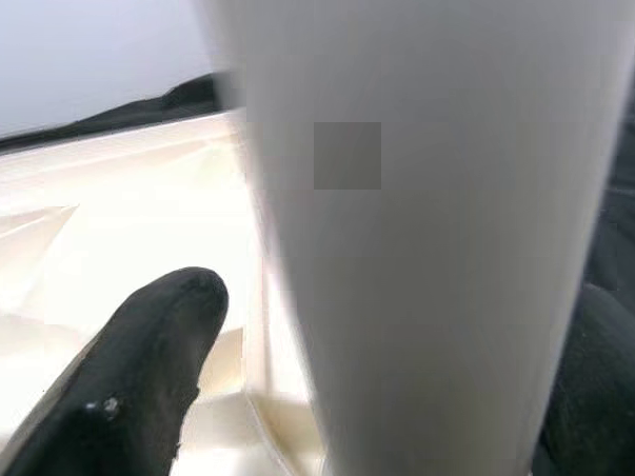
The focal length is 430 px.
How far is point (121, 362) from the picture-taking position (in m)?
0.06

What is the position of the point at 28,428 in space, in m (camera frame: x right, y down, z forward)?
(-0.040, 0.026, 0.058)

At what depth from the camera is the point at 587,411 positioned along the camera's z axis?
0.200 feet

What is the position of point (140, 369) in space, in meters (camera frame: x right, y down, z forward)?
(-0.026, 0.019, 0.063)

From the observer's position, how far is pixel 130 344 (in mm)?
65

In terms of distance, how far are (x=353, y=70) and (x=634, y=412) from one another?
59mm

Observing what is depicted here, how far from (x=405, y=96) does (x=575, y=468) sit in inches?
2.29

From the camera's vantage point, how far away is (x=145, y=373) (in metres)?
0.06

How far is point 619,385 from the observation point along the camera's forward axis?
5.8 centimetres

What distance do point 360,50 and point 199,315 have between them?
0.178 ft

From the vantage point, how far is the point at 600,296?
0.07 m

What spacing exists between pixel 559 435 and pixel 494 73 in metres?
0.05

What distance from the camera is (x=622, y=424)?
0.06 m

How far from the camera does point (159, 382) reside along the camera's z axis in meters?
0.07

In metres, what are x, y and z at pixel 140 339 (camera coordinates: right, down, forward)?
(-0.027, 0.016, 0.066)

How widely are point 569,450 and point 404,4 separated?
0.219ft

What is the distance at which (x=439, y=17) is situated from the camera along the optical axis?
5.5 centimetres
